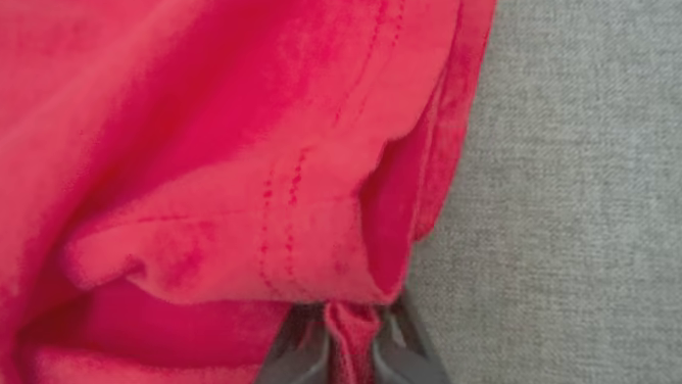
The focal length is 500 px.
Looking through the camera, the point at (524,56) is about 0.119m away.
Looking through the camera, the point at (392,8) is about 0.116m away.
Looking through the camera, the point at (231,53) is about 0.115m away.
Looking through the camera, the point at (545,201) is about 0.109m away.
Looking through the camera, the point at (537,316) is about 0.103m away.
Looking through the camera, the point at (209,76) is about 0.113m away.
